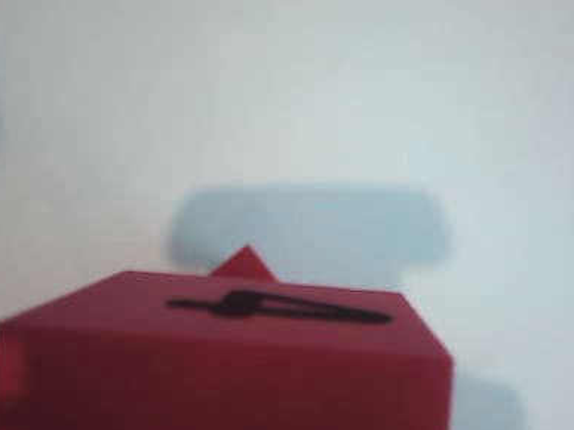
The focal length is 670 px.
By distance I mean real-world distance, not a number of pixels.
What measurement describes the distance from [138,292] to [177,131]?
11.6 cm

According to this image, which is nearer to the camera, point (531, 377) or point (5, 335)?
point (5, 335)

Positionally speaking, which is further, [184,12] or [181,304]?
[184,12]

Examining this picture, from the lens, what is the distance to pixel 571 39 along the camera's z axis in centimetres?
22.7

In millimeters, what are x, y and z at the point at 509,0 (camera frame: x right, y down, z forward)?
(75, -73, 229)

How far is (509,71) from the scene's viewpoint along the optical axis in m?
0.224

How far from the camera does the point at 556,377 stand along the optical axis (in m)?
0.204

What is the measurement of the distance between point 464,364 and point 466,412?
0.047 ft

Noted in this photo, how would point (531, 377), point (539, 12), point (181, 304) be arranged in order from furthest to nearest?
1. point (539, 12)
2. point (531, 377)
3. point (181, 304)

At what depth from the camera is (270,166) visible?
21.4cm

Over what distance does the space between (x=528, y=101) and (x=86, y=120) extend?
143 millimetres

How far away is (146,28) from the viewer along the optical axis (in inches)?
8.73

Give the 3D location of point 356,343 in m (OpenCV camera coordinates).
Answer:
(0.008, 0.015, 0.079)

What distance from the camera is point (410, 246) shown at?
21.0 cm

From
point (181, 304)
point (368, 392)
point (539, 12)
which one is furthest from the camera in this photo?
point (539, 12)

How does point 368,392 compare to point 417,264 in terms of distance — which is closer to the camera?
point 368,392

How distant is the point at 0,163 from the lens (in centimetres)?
21.1

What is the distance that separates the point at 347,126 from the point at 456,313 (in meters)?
0.068

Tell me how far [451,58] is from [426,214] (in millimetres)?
54

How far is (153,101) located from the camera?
217 millimetres

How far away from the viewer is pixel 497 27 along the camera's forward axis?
22.6 centimetres

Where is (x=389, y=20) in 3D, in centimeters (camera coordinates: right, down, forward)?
(3.4, -6.5, 22.6)

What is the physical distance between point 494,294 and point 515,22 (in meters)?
0.092
